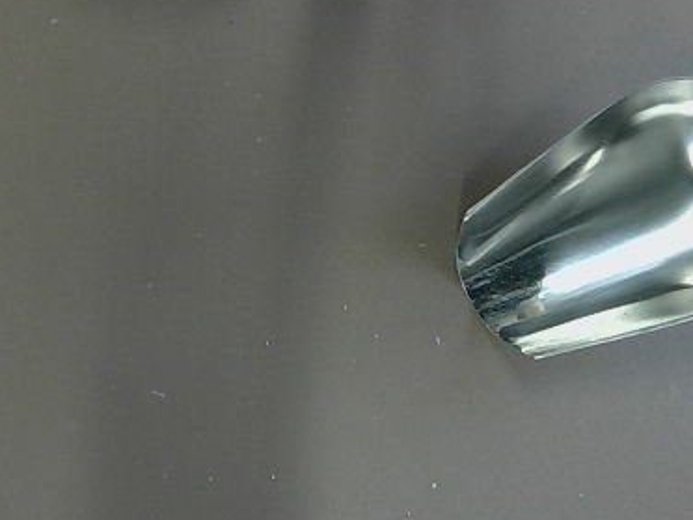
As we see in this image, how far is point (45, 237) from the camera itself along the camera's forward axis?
39.1cm

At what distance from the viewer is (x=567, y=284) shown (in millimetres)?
361

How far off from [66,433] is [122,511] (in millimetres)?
41

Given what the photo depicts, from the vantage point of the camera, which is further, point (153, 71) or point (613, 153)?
point (153, 71)

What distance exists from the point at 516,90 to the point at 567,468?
6.68 inches

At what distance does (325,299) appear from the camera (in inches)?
15.09

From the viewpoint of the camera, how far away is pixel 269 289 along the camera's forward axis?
385mm

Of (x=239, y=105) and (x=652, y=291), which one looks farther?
(x=239, y=105)

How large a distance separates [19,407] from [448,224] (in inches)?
7.91

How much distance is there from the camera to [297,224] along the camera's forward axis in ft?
1.26

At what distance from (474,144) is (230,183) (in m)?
0.11

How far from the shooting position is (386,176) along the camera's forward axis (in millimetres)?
383

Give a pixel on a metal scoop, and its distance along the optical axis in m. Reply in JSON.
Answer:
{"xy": [647, 217], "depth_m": 0.353}

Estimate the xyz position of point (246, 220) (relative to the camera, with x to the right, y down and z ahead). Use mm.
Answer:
(-44, -17, 386)

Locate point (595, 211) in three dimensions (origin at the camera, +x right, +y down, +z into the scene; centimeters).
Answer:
(10.5, -2.0, 35.6)

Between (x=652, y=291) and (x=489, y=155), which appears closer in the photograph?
(x=652, y=291)

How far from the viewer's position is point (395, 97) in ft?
1.26

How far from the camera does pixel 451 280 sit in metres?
0.38
